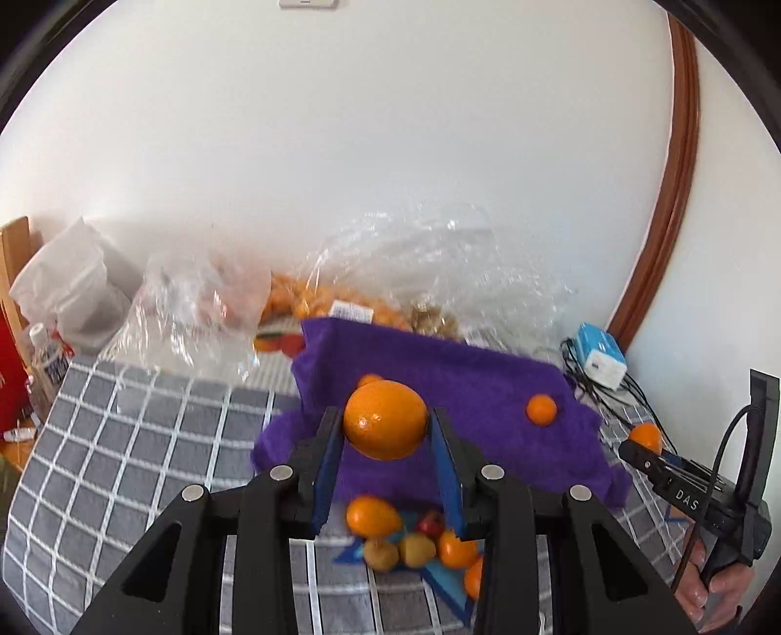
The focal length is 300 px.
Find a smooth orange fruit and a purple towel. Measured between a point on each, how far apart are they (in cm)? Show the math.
Smooth orange fruit: pixel (383, 422), depth ≈ 10.5 cm
Purple towel: pixel (483, 389), depth ≈ 36.3 cm
Difference across the image ≈ 12.9 cm
Depth difference = 36.3 − 10.5 = 25.8 cm
Straight-line distance = √(difference across the image² + depth difference²) = √(12.9² + 25.8²) = 28.8 cm
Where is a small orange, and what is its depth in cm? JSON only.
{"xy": [541, 409], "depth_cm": 31.7}
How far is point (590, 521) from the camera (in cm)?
5.0
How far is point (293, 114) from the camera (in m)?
0.328
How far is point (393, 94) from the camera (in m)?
0.327
